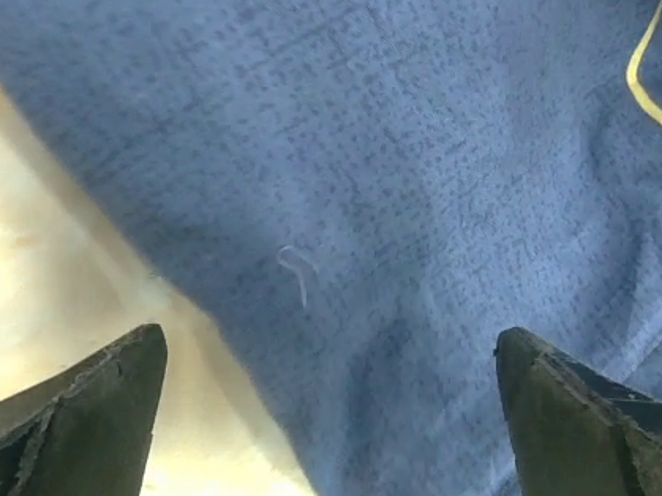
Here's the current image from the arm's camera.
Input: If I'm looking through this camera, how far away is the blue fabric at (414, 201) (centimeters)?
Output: about 14.7cm
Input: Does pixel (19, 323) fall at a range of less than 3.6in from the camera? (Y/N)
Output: N
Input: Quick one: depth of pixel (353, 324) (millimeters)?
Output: about 146mm
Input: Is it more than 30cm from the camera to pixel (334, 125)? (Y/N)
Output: N
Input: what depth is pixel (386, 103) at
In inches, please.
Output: about 5.5in
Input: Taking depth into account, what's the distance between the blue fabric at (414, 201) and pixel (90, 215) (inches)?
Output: about 3.1in
